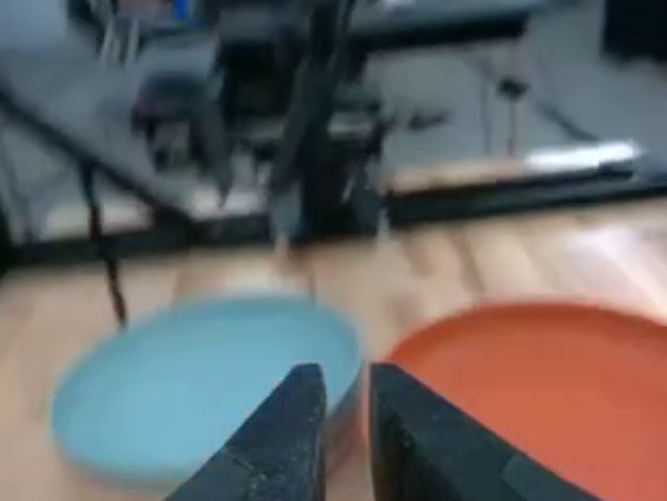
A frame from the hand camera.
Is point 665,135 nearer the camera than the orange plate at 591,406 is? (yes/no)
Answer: no
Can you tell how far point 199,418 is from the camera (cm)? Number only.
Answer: 43.1
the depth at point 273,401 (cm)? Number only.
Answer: 8.6
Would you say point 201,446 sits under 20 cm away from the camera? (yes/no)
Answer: no
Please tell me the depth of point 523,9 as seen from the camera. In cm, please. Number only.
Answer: 113.1
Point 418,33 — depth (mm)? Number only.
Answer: 1131
